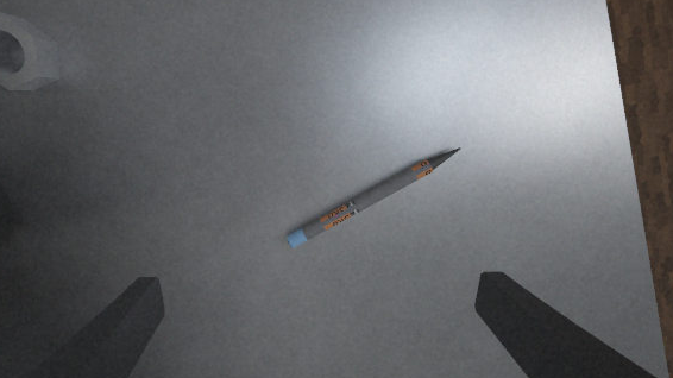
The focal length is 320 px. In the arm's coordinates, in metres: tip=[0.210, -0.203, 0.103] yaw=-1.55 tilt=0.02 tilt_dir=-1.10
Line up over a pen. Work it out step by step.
Pen: at (368, 199)
Going straight down, the gripper lands at: (302, 172)
Gap right in the image ≈ 0.049 m
Gap up in the image ≈ -0.020 m
Image right, in the arm's axes = (cos(yaw), sin(yaw)) = (cos(-1.55), sin(-1.55)) = (0.021, -1.000)
Image up, in the arm's axes = (-sin(yaw), cos(yaw)) = (1.000, 0.021)
Move = gap right × image right + gap up × image up = 0.049 × (0.021, -1.000) + (-0.020) × (1.000, 0.021) = (-0.019, -0.049) m
Target = tip + move = (0.210, -0.203) + (-0.019, -0.049) = (0.191, -0.252) m
Distance to move = √((-0.019)² + (-0.049)²) = 0.053 m
Lined up already (within 0.02 m)? 0.053 ≥ 0.02, so no
